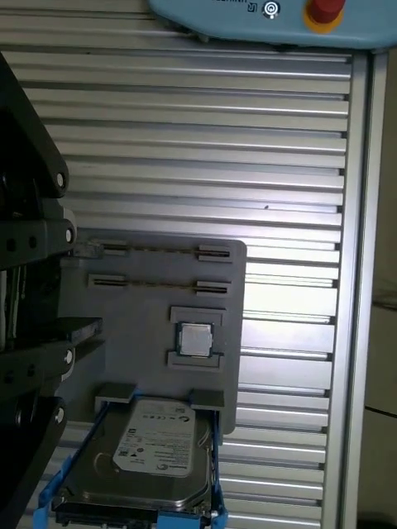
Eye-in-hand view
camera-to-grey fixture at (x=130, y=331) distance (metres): 0.345
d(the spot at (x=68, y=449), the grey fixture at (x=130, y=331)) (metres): 0.152
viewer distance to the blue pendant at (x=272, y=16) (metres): 0.307
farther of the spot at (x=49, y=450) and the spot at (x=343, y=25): spot at (x=343, y=25)
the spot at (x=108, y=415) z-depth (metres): 0.298
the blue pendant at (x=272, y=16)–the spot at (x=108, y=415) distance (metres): 0.404
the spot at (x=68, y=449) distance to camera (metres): 0.358
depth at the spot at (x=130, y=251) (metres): 0.344
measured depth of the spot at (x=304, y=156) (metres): 0.343
